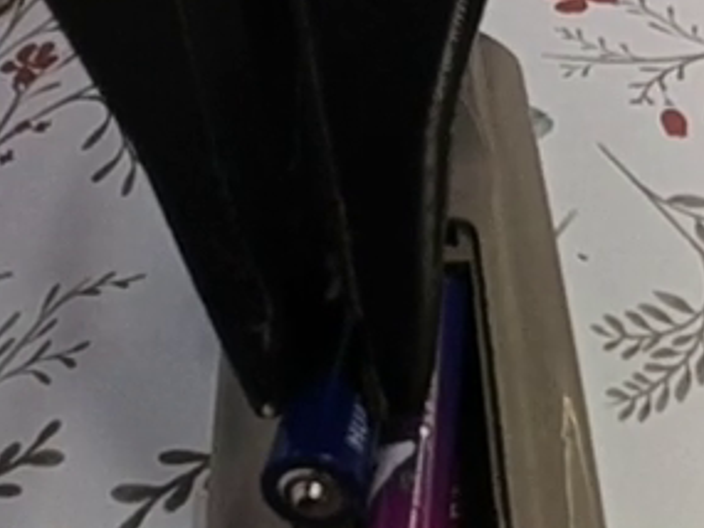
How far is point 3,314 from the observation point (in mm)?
143

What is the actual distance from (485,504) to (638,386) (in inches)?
1.50

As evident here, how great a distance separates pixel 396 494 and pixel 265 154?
0.042m

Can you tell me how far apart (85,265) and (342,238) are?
3.48 inches

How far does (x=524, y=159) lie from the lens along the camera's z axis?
0.129 meters

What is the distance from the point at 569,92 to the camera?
16.4 centimetres

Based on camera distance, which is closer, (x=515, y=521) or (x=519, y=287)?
(x=515, y=521)

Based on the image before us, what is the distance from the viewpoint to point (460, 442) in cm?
10.0

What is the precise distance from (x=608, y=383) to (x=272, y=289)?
6.5cm

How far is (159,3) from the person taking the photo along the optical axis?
0.063 meters

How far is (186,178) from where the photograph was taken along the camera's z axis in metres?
0.071

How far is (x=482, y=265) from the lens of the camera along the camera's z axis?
0.370 ft

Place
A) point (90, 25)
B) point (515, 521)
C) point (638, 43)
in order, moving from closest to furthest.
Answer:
point (90, 25)
point (515, 521)
point (638, 43)

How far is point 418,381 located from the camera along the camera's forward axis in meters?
0.082

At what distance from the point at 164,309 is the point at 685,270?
8.8 centimetres

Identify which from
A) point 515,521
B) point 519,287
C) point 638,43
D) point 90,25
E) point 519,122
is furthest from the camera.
point 638,43

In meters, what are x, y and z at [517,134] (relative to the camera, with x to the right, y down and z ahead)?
(0.026, -0.021, 0.132)

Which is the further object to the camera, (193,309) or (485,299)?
(193,309)

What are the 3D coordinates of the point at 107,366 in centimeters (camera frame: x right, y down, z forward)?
(-4.0, 1.6, 13.4)

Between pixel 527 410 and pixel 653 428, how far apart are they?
0.029 metres

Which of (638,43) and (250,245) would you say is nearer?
(250,245)

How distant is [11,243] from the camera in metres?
0.154

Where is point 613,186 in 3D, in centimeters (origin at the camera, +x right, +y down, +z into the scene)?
(4.7, -1.4, 14.7)
